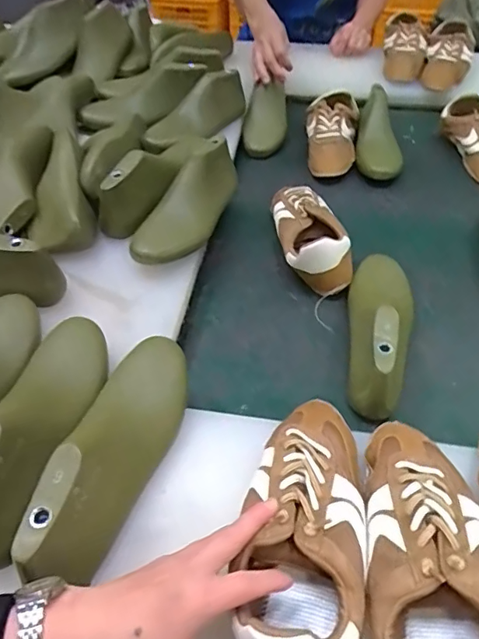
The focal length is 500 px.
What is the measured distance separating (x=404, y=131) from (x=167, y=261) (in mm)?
649

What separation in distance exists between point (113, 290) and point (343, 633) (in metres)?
0.466

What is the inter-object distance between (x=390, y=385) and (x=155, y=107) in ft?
2.149

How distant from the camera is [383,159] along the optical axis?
90.6 cm

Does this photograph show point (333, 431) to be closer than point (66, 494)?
No

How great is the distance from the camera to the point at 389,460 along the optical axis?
1.457 ft

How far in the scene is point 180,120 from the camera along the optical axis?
889 mm

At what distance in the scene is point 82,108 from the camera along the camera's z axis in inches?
34.85

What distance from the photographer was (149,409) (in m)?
0.496

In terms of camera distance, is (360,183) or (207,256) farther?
(360,183)

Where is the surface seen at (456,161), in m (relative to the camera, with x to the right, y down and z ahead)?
(0.418, -0.304, 0.963)

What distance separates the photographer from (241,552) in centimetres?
37.2

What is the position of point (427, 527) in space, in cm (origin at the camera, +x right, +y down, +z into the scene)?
(14.6, 16.1, 38.8)

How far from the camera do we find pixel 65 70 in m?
1.044

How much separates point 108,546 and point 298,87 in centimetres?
105.8

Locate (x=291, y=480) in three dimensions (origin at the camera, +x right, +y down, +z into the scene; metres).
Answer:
(0.043, 0.135, 0.419)

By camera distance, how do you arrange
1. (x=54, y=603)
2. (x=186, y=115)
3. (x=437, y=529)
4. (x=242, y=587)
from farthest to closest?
(x=186, y=115), (x=437, y=529), (x=242, y=587), (x=54, y=603)

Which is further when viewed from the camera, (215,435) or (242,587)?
(215,435)

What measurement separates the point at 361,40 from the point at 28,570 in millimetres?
1276

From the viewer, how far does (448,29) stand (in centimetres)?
115.7

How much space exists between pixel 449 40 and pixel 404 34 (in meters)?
0.103

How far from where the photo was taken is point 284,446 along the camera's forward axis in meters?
0.444

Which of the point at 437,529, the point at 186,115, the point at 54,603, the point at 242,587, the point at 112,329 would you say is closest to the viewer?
the point at 54,603
